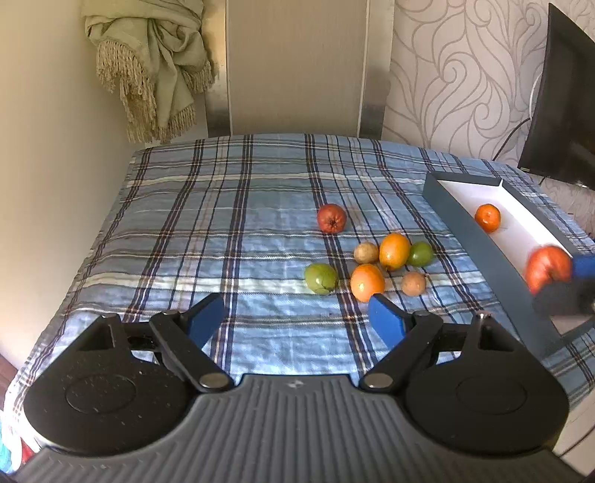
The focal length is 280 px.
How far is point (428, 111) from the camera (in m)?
0.598
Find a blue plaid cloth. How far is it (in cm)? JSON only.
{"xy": [205, 217], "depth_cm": 33.3}
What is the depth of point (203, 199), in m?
0.363
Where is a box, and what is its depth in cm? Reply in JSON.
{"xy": [501, 253], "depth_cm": 22.4}
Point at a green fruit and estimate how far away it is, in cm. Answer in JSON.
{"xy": [321, 277], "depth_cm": 23.4}
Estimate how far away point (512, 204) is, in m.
0.363
